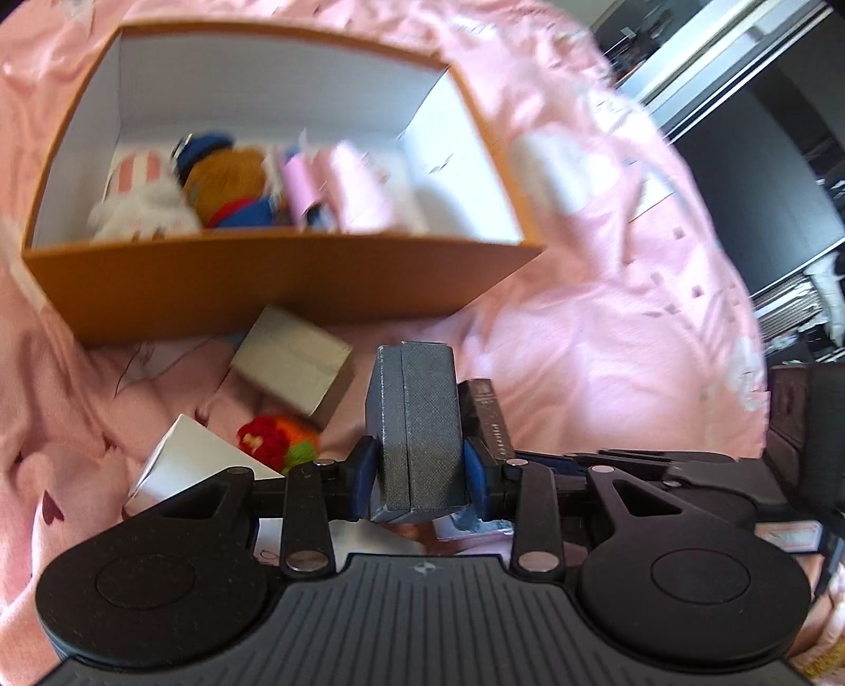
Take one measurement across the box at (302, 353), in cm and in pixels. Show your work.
Physical size: about 4.4 cm
Endpoints: (275, 396), (319, 328)
Apparent size = sqrt((319 - 275)^2 + (396 - 328)^2) = 81 px
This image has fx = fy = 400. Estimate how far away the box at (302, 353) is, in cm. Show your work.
Distance = focal length * physical size / apparent size = 400 * 4.4 / 81 = 21.7 cm
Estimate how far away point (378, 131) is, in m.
0.36
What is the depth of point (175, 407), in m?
0.21
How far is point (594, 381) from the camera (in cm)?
26.5
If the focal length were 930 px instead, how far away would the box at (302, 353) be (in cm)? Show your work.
Distance = focal length * physical size / apparent size = 930 * 4.4 / 81 = 50.5 cm
